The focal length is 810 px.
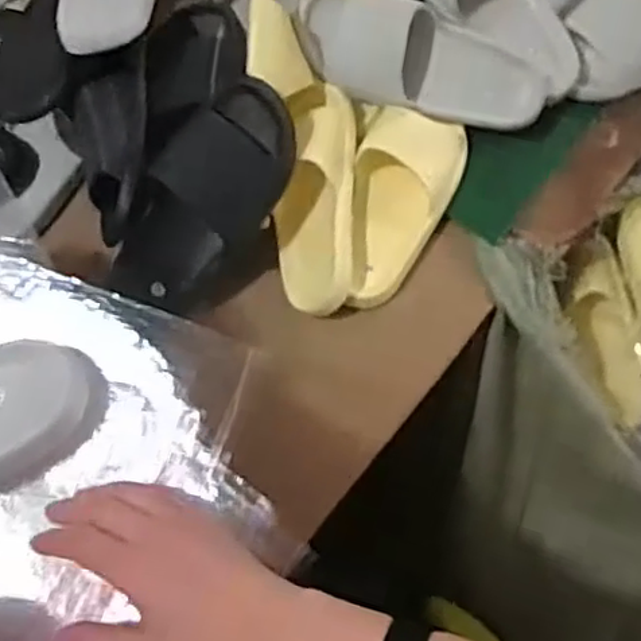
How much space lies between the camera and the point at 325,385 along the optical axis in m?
0.84

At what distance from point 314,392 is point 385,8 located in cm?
39.5

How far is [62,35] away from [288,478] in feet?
1.56

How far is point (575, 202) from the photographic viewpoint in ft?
2.82

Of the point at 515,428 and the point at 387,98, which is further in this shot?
the point at 515,428

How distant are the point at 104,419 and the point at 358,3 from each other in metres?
0.50

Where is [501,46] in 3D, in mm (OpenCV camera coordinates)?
(193, -293, 845)

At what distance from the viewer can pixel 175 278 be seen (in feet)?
2.67

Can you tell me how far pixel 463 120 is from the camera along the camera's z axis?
0.84 m

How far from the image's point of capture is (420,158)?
0.84 m

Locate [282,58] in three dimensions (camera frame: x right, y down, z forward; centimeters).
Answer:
(-3.8, -26.3, 79.9)

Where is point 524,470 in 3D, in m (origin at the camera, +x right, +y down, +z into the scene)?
(0.255, 0.184, 1.019)

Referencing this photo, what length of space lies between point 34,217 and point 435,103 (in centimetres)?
44.8

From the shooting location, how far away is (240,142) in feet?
2.51

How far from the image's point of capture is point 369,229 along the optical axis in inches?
32.98

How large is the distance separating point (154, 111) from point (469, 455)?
0.52m

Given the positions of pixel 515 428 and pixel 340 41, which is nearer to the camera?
pixel 340 41

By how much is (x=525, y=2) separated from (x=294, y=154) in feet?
1.04

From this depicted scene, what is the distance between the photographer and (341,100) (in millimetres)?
856

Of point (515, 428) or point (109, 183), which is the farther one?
point (515, 428)

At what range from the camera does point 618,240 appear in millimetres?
944
